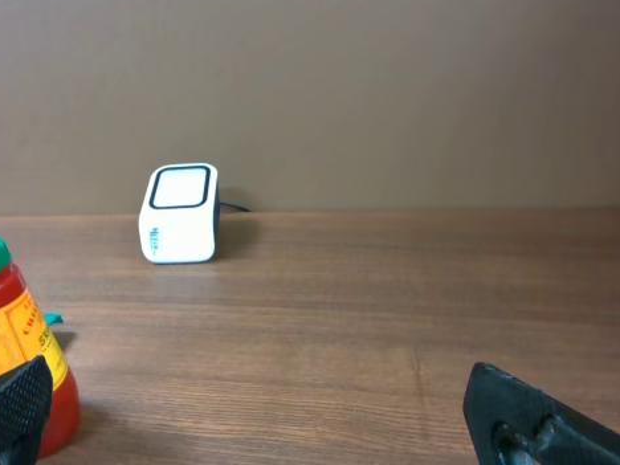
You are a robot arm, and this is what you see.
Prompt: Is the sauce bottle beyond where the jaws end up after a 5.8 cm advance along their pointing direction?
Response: yes

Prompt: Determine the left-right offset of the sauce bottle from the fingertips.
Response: Should be 16 cm to the left.

